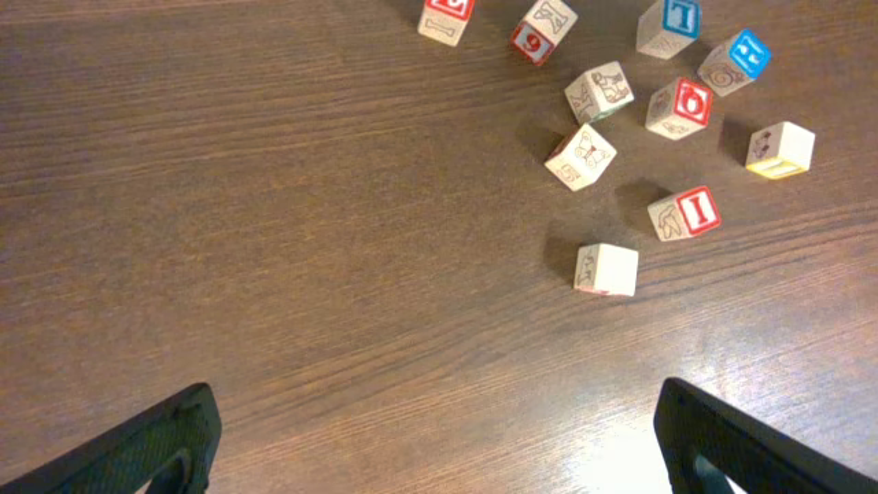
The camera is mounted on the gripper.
Operator: In an unaltered print of this photo, which half, right or left, should you tell a friend to check for the beige block near (605, 261)?
a. right
b. left
Robot: a. right
Operator: If your eyes travel up the frame, which of the red-faced block near (681, 103) or the beige block near (605, 261) is the final one they meet?
a. the beige block
b. the red-faced block
Robot: b. the red-faced block
